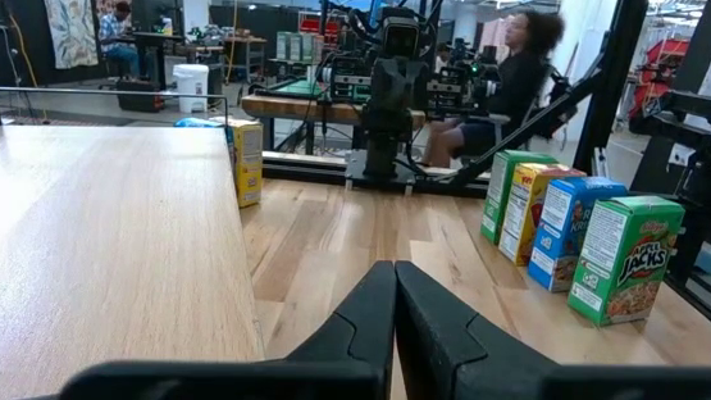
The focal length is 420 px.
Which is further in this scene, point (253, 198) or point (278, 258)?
point (253, 198)

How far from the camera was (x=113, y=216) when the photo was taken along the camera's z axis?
0.734ft

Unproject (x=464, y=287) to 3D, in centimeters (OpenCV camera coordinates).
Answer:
(12.3, 9.9, 46.5)

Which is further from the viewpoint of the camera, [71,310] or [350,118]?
[350,118]

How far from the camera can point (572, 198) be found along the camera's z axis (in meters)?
0.429

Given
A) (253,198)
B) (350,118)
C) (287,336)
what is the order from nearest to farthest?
(287,336) < (253,198) < (350,118)

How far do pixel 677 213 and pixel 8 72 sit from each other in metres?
5.127

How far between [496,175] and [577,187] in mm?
142

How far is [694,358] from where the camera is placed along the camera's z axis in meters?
0.375

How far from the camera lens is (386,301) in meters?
0.079

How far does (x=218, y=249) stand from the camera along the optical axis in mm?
198

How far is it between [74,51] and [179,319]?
6037 millimetres

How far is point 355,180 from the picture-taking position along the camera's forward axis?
74.5cm

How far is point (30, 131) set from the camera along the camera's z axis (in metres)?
0.370

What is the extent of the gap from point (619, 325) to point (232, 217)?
40.4 centimetres

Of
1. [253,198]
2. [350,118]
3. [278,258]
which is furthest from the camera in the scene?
[350,118]

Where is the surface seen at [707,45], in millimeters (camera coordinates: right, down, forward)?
(2246, -984, 2613)

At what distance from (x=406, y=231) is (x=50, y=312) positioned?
0.483m

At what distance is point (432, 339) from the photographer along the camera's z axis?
0.069 m

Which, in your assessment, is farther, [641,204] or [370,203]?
[370,203]

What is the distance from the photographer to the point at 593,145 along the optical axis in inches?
27.85

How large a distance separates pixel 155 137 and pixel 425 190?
1.599 ft

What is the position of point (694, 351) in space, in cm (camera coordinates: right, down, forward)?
(32.3, 14.4, 38.4)
